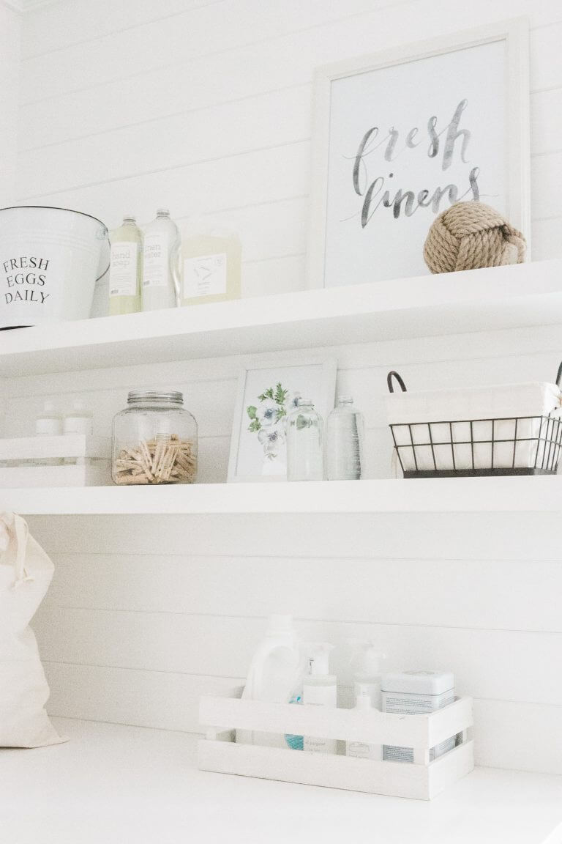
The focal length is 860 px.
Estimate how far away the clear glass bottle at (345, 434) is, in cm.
149.7
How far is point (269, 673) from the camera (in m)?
1.456
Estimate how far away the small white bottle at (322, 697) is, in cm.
139.8
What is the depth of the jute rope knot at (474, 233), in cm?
132.0
